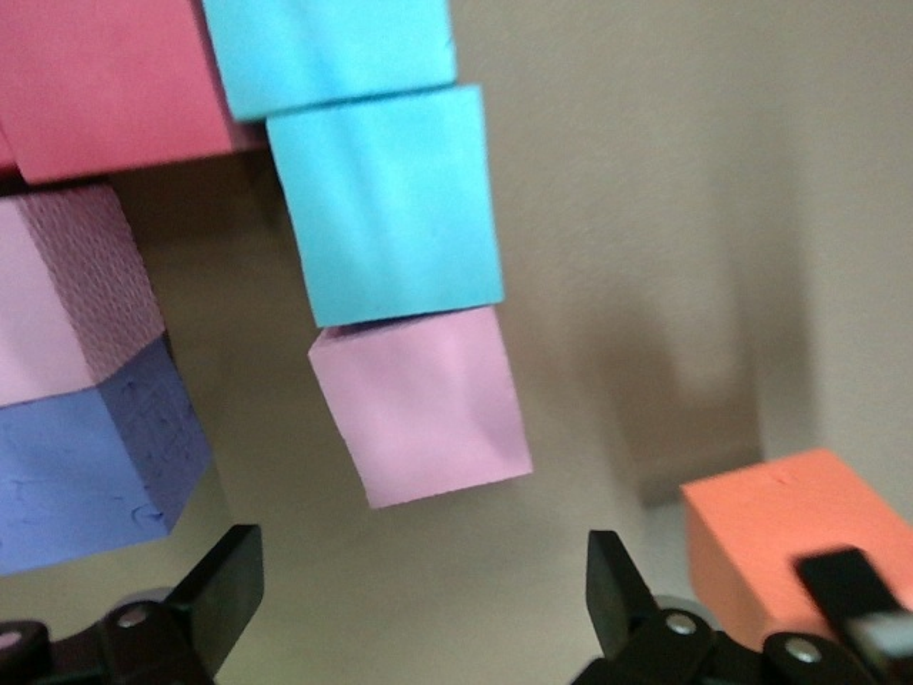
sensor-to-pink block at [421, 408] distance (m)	0.179
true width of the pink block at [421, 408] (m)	0.059
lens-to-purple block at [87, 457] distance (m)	0.183
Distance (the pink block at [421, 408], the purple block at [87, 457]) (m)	0.114
